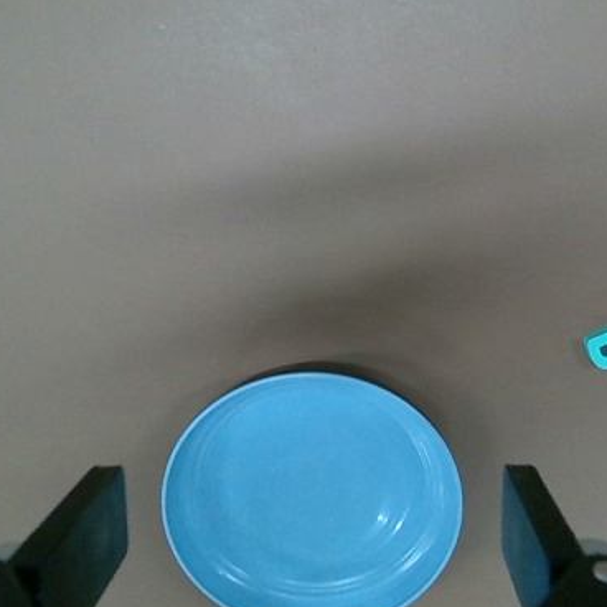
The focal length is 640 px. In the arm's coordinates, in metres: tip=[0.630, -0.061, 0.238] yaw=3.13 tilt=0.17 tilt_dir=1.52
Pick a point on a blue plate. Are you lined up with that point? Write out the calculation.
Blue plate: pixel (312, 498)
Where the gripper would land: (341, 236)
Error right in the image ~ -0.025 m
Error up in the image ~ -0.184 m
Image right, in the arm's axes = (cos(yaw), sin(yaw)) = (cos(3.13), sin(3.13)) = (-1.000, 0.012)
Image up, in the arm's axes = (-sin(yaw), cos(yaw)) = (-0.012, -1.000)
Move = error right * image right + error up * image up = -0.025 * (-1.000, 0.012) + (-0.184) * (-0.012, -1.000) = (0.027, 0.184) m
New position = tip + move = (0.630, -0.061) + (0.027, 0.184) = (0.657, 0.123) m
Length of the move = sqrt(0.027**2 + 0.184**2) = 0.186 m
Lined up (within 0.02 m)? 0.186 >= 0.02, so no
